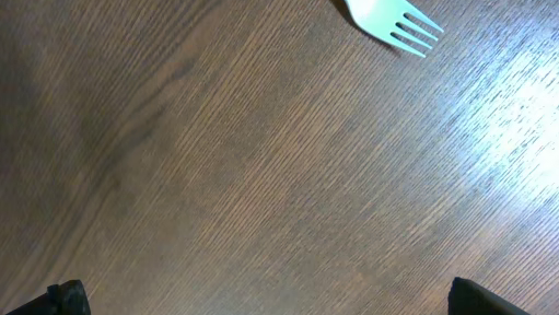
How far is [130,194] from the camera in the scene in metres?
0.241

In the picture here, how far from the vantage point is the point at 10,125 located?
23.1 cm

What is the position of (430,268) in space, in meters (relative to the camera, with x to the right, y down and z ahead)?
(0.105, 0.078, 0.251)

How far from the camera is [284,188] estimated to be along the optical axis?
0.785ft

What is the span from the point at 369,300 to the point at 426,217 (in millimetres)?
73

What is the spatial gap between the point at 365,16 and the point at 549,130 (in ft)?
0.446

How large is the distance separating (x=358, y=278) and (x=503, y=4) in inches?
7.61

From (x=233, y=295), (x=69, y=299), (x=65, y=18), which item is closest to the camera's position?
(x=69, y=299)

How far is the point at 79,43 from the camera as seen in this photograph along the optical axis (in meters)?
0.219

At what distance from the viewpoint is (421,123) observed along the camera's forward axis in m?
0.229

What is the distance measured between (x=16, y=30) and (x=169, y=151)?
12.2 cm

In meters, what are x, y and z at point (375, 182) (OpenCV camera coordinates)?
(0.063, 0.016, 0.238)

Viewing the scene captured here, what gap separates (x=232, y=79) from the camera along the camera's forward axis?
22.4 cm

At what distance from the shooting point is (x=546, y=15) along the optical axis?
0.707 feet

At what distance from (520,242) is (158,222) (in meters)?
0.249

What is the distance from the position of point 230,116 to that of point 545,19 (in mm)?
194

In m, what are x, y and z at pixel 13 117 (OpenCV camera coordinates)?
(-0.180, -0.027, 0.230)

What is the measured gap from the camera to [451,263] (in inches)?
9.85

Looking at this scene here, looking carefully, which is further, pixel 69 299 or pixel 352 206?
pixel 352 206

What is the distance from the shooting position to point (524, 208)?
0.241m

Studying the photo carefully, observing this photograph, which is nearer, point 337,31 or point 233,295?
point 337,31

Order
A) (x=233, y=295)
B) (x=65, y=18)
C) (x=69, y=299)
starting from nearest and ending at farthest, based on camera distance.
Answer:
(x=69, y=299) < (x=65, y=18) < (x=233, y=295)

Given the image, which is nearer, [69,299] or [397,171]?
[69,299]
